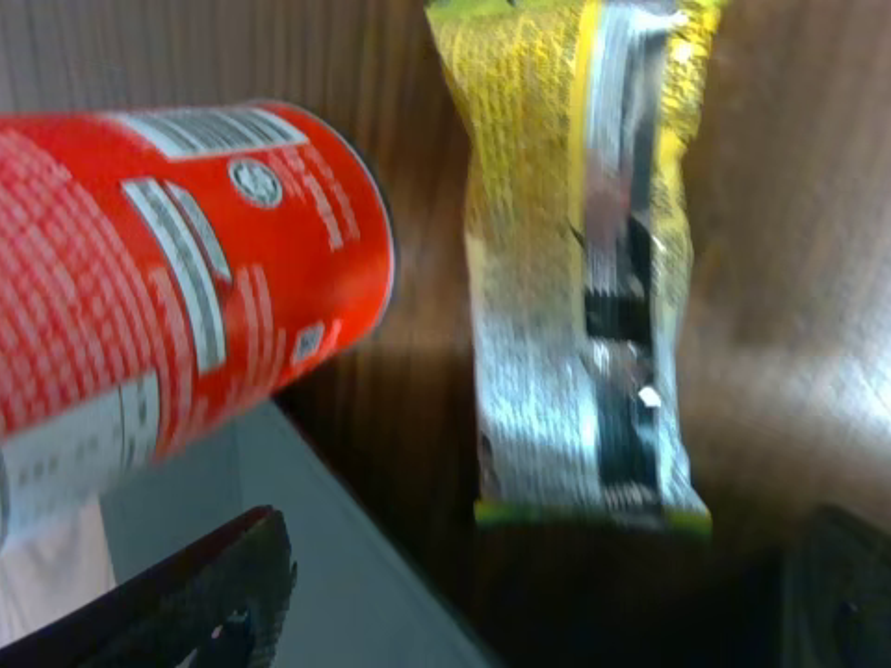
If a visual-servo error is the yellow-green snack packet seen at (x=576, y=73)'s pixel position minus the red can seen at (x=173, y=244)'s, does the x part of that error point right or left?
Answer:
Right.
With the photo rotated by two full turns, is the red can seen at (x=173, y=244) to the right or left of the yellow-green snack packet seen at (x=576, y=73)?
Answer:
Left.
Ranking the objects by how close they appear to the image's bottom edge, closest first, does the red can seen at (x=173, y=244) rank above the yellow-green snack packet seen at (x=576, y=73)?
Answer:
Yes.
